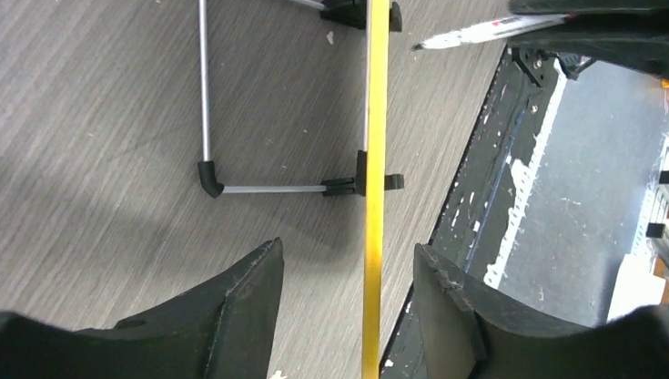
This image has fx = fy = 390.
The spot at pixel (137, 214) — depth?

Around 25.6 cm.

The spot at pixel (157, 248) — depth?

Around 26.2 cm.

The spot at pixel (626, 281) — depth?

Around 62.5 cm.

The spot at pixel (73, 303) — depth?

Around 23.8 cm.

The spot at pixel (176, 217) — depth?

Around 26.9 cm.

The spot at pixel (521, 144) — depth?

Around 47.8 cm.

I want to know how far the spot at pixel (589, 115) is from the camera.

Around 57.4 cm.

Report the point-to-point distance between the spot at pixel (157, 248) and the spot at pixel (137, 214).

My estimate is 2.5 cm.

